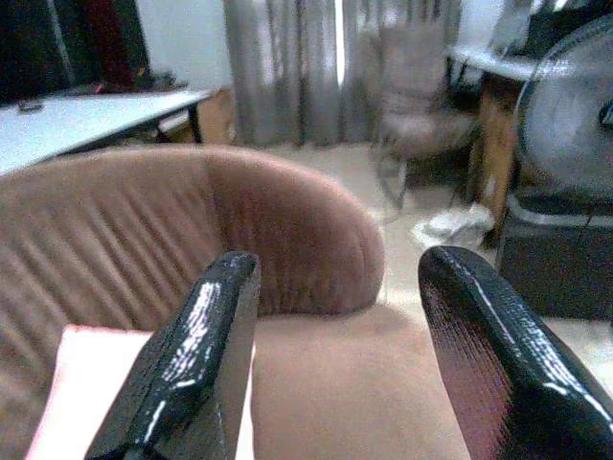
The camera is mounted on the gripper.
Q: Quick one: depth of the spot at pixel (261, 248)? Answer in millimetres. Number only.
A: 710
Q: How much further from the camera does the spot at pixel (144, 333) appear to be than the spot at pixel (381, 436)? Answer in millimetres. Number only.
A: 121
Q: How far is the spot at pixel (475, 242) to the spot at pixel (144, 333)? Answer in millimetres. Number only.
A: 1326
